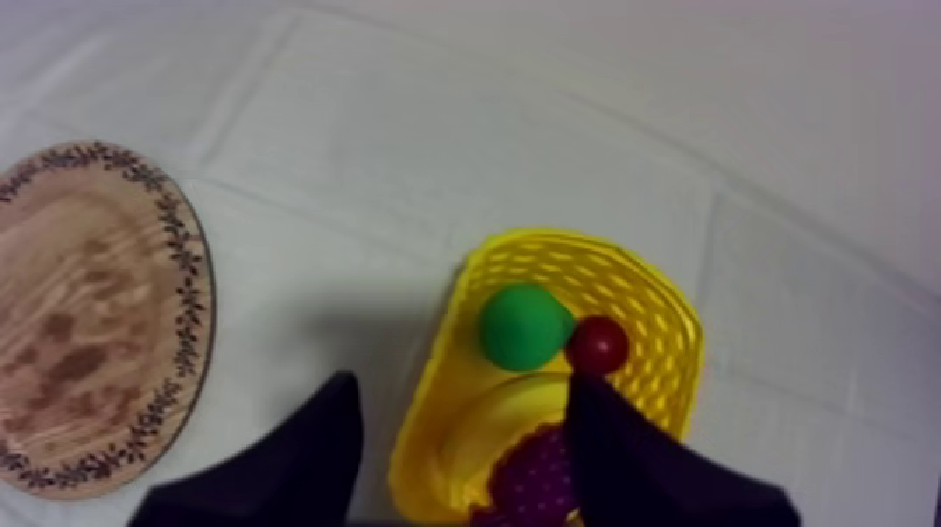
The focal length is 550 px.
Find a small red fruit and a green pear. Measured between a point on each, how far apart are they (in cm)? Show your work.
Small red fruit: pixel (600, 344), depth ≈ 39.4 cm
Green pear: pixel (524, 325), depth ≈ 37.0 cm
Difference in the image plane ≈ 6.0 cm
Depth difference = 39.4 - 37.0 = 2.4 cm
Total distance = sqrt(difference in the image plane^2 + depth difference^2) = sqrt(6.0^2 + 2.4^2) = 6.5 cm
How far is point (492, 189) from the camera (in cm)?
45.0
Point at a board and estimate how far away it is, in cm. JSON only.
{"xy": [84, 317], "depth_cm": 34.9}
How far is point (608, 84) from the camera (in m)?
0.47
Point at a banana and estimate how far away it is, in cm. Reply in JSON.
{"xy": [488, 419], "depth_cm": 39.1}
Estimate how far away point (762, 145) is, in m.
0.47
